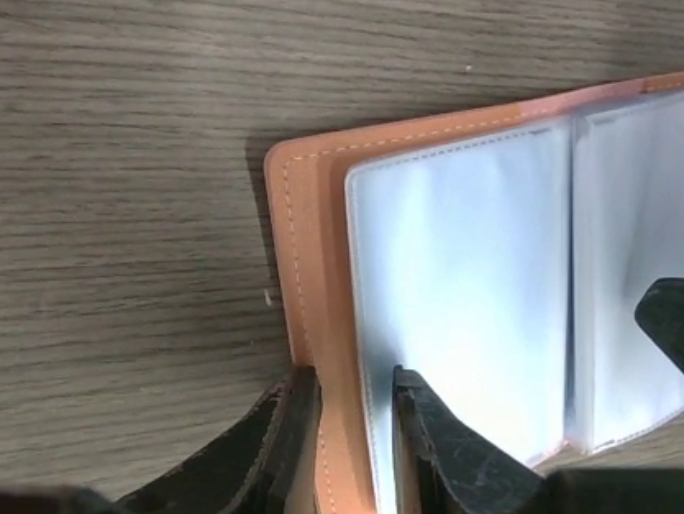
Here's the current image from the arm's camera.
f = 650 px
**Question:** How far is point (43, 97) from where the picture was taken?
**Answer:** 11.5 cm

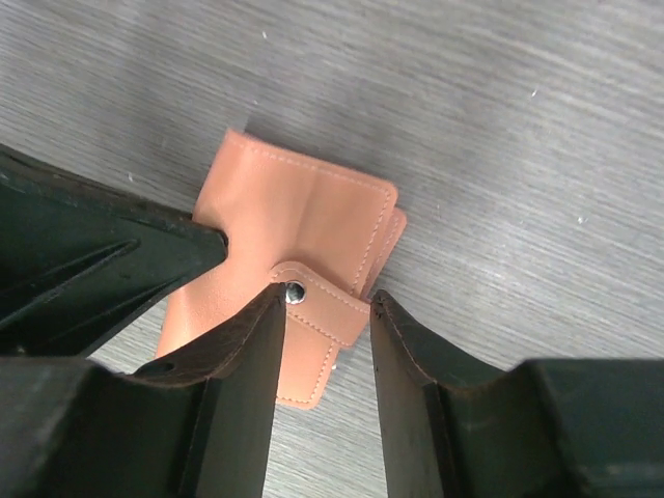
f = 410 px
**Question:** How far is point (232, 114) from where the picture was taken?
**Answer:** 16.8 cm

